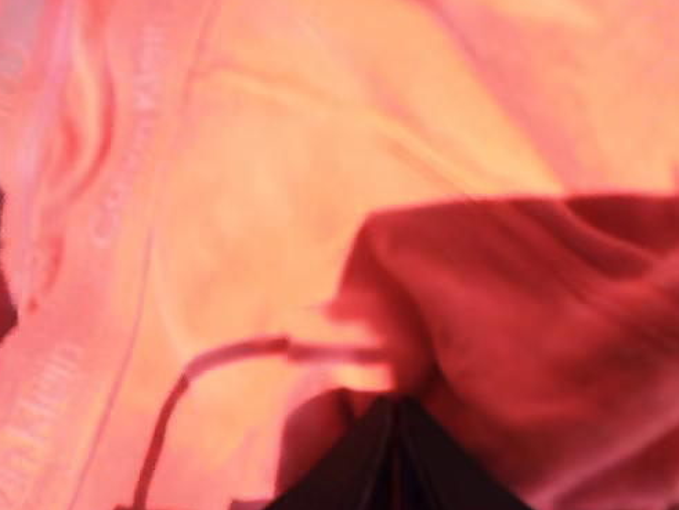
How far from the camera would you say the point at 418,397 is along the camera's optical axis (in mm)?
132

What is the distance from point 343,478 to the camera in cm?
9.3

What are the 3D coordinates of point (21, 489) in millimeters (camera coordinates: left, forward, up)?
(87, 177, -65)

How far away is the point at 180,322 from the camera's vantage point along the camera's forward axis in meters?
0.17

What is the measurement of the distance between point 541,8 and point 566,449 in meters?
0.10

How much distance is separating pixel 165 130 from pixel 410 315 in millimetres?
98

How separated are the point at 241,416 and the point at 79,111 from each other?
0.12 meters

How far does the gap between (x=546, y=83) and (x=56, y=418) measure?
15.5 cm

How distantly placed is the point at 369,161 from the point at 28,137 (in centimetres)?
12.4

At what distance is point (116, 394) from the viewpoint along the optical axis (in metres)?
0.17

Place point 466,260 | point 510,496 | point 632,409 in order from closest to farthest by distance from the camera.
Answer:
1. point 510,496
2. point 632,409
3. point 466,260

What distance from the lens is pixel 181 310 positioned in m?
0.17

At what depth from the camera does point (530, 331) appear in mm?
122

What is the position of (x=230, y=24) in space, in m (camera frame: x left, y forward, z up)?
(0.031, 0.188, 0.066)

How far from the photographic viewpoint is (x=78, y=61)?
0.692ft

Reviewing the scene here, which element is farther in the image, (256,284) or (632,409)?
(256,284)

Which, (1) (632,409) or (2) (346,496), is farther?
(1) (632,409)

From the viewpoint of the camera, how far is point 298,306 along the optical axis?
15.4cm

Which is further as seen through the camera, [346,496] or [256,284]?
[256,284]

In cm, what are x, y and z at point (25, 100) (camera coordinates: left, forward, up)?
(10.2, 21.6, 5.0)

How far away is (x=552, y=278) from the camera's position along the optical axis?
12.4cm

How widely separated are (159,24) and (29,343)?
0.340ft

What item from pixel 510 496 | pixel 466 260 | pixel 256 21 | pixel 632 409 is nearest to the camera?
pixel 510 496
